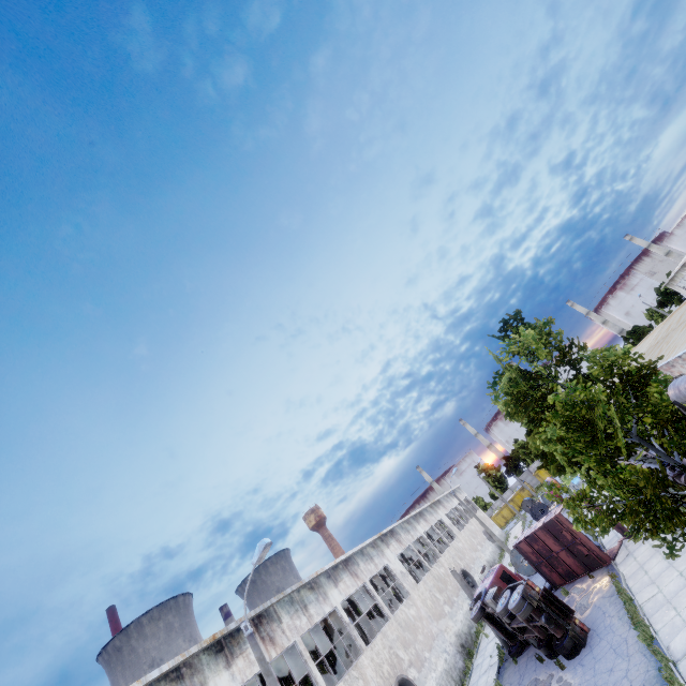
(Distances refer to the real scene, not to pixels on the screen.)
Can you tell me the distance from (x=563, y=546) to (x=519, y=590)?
20.2ft

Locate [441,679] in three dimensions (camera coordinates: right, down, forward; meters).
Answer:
(6.10, 20.89, 21.33)

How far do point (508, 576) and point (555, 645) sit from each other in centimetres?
729

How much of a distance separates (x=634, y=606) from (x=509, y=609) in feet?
15.9

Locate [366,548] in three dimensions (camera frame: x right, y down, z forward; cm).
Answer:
(184, 1638, 2738)

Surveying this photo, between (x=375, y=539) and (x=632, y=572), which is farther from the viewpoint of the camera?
(x=375, y=539)

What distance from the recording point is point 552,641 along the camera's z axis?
1584 cm

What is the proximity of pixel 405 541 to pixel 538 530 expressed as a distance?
1451cm

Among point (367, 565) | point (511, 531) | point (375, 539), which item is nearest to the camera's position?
point (367, 565)

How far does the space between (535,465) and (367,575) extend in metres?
62.6

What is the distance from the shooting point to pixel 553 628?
1524 centimetres

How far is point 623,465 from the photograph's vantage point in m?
8.47

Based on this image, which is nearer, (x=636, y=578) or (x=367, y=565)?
(x=636, y=578)

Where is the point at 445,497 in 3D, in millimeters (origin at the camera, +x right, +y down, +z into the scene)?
(14978, 22663, 50188)

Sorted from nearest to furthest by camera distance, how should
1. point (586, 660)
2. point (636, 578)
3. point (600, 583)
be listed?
point (586, 660) < point (636, 578) < point (600, 583)

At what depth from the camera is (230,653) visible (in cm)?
1480

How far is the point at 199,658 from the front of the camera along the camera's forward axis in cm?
1389

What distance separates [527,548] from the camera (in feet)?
73.5

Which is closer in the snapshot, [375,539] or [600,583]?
[600,583]

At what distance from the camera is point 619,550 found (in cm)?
1869

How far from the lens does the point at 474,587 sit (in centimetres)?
3322

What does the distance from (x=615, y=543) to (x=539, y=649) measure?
7.98 metres

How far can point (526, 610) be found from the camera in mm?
15391
